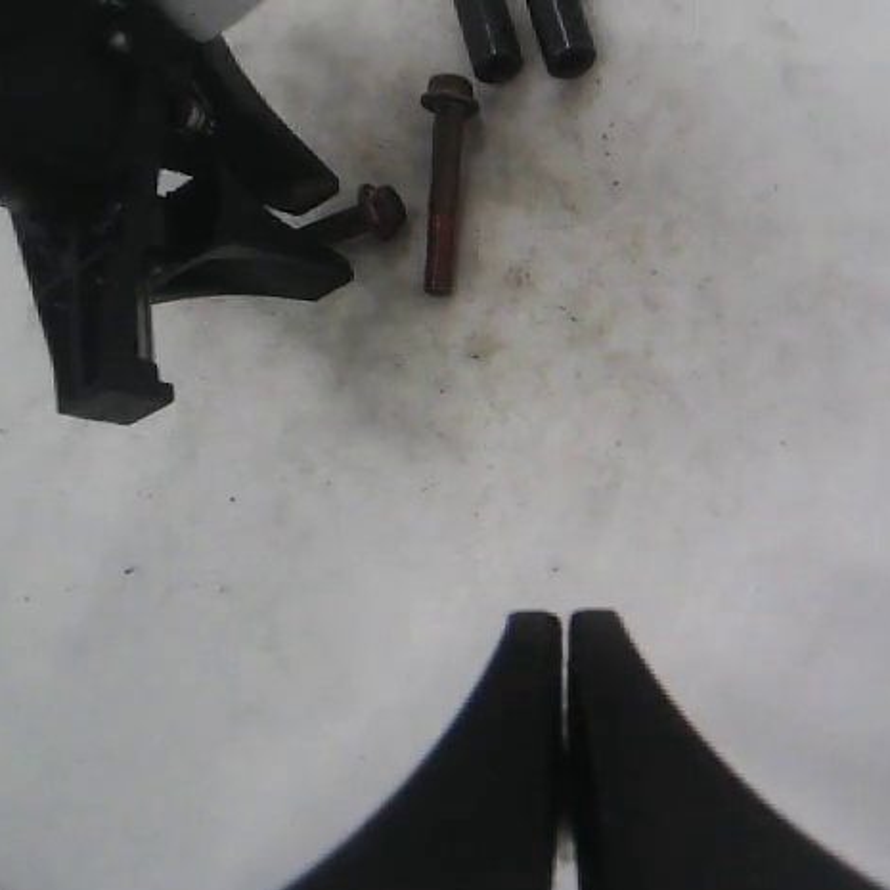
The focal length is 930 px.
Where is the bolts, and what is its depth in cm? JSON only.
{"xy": [445, 182], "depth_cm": 32.2}
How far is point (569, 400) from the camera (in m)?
0.31
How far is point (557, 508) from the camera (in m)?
0.31
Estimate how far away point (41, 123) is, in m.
0.22
